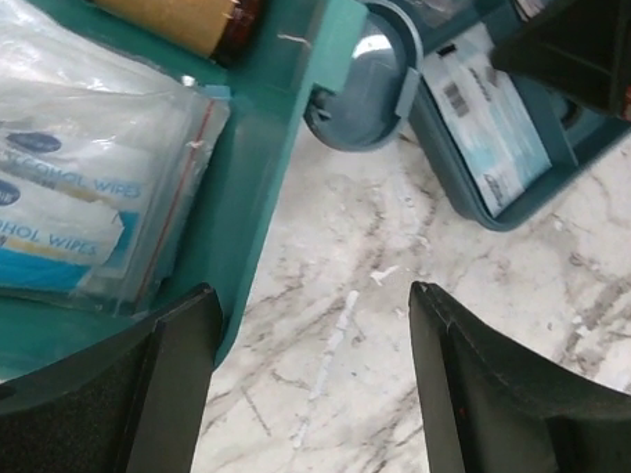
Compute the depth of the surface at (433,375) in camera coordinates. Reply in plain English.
That's 11.4 cm.
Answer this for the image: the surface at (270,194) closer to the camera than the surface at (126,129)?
yes
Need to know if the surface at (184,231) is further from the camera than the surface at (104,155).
yes
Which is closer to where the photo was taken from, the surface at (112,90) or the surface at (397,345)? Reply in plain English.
I'd say the surface at (112,90).
